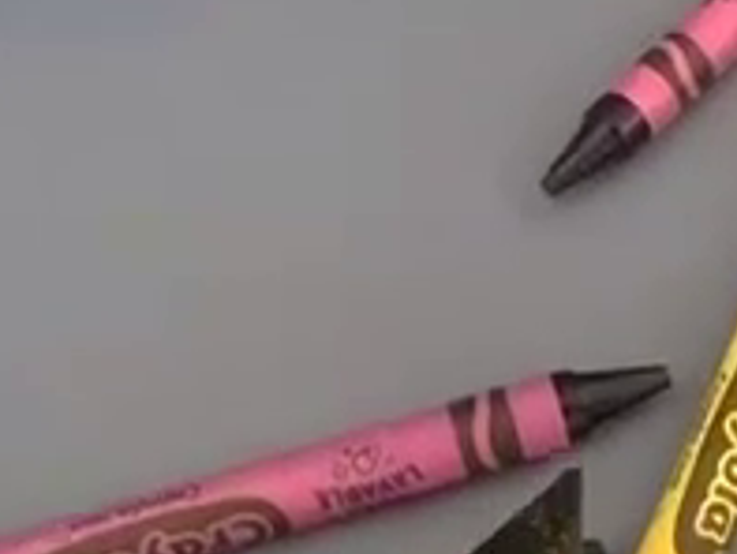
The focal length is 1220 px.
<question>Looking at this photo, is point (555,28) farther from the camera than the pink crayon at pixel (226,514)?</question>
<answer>yes</answer>
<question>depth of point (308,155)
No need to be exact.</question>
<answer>15 cm</answer>
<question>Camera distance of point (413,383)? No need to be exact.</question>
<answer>14 cm</answer>
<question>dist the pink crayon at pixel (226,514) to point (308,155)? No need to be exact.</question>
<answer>5 cm</answer>
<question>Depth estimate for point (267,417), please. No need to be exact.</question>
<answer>14 cm</answer>
